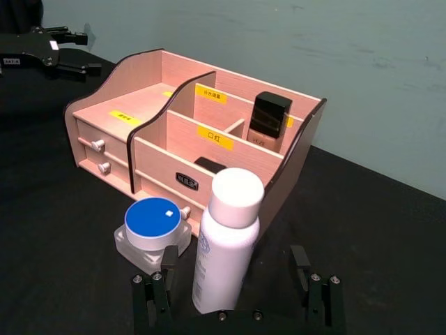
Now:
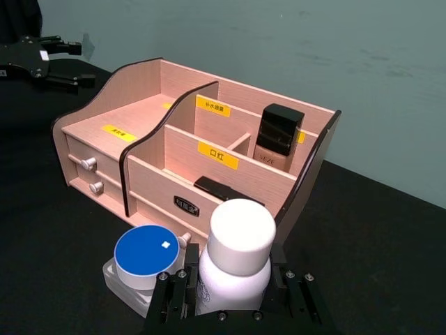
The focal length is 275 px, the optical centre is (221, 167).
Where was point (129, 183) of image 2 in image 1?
[135, 162]
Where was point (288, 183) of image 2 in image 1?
[277, 162]
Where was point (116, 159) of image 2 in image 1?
[124, 140]
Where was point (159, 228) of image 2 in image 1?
[163, 200]
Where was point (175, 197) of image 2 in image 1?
[177, 174]
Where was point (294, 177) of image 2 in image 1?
[282, 156]
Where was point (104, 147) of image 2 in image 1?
[112, 130]
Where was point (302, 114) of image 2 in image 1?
[290, 101]
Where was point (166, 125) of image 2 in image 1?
[168, 111]
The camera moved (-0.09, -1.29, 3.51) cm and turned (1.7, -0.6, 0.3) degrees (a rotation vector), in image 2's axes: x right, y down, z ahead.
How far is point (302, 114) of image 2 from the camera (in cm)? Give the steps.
Same point in image 1: (290, 101)
Lens distortion: small
Without the rotation = (290, 101) rotated by (-1.7, 0.6, -0.3) degrees = (292, 109)
Disparity in x = 292 - 302 = -10 px
Pixels from centre = 292 - 221 = 71 px
Depth = (focal length * move right - pixels from centre * move ahead) / disparity = (275 * (-0.09) - 71 * 3.51) / (-10) = (-24.75 - 249.21) / (-10) = -273.96 / (-10) = 27.4 cm
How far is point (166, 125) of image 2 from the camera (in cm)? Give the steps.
Same point in image 1: (168, 111)
Lens distortion: small
Without the rotation = (168, 111) rotated by (-1.7, 0.6, -0.3) degrees = (171, 120)
Disparity in x = 171 - 166 = 5 px, too small to triangulate
Estimated depth: about 31.0 cm
